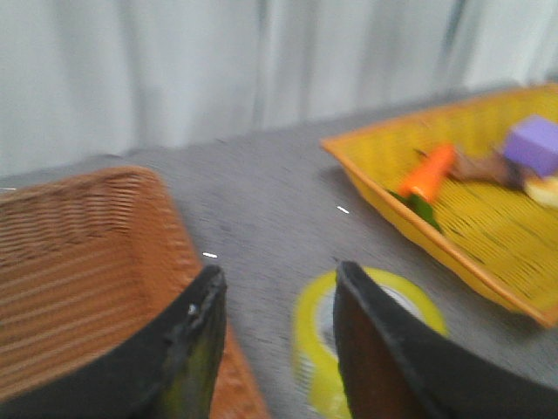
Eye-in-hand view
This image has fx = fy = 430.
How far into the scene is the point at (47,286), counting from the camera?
Approx. 37.6cm.

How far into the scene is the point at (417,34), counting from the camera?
Approx. 67.0cm.

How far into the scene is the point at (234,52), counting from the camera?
Approx. 53.3cm.

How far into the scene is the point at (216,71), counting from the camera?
Approx. 53.7cm.

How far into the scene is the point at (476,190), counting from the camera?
Approx. 52.2cm.

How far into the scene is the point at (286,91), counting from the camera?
Approx. 61.4cm.

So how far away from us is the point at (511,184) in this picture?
Approx. 51.0cm.

